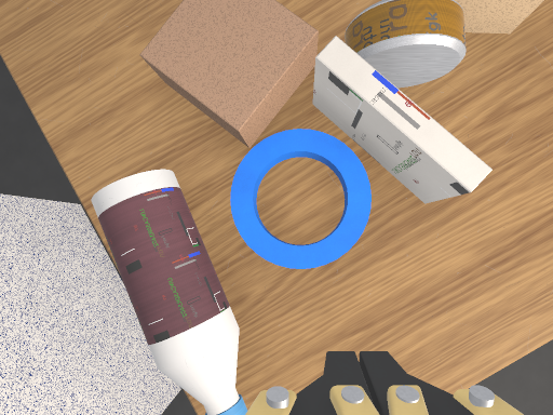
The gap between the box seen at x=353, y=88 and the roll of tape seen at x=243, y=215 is 1.3 cm.
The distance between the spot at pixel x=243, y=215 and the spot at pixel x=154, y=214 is 6.9 cm.
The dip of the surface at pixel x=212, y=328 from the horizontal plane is 44°.
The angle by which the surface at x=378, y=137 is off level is 90°.
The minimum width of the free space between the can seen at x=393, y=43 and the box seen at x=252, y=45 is 2.1 cm.
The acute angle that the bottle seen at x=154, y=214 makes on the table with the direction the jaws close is 66°.
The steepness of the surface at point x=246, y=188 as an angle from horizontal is 0°.
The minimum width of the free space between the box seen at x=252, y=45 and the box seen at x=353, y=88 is 1.9 cm.
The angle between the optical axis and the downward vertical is 6°.
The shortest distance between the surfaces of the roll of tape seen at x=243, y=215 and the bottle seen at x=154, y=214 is 2.9 cm.
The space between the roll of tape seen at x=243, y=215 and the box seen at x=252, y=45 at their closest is 0.8 cm.
